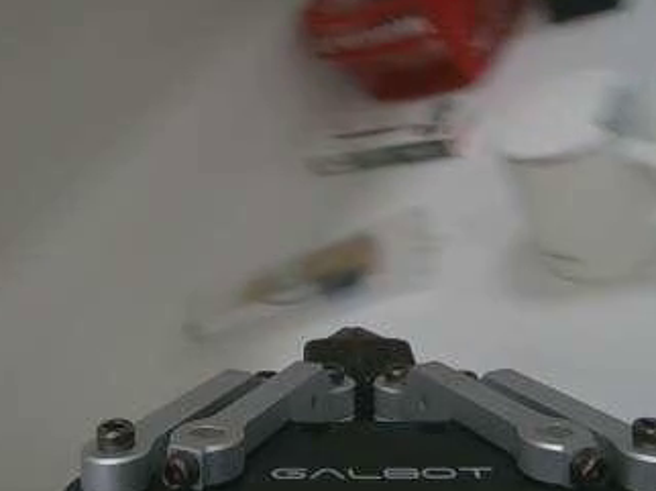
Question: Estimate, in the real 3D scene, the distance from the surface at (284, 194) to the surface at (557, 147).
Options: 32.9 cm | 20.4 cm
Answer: 32.9 cm

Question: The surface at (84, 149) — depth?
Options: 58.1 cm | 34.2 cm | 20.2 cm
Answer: 58.1 cm

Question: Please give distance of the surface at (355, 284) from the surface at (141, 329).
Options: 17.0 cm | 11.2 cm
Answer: 17.0 cm

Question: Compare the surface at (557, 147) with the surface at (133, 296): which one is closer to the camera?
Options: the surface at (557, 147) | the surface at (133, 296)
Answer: the surface at (557, 147)

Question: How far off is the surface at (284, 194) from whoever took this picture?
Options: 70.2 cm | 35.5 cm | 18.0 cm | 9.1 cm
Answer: 70.2 cm

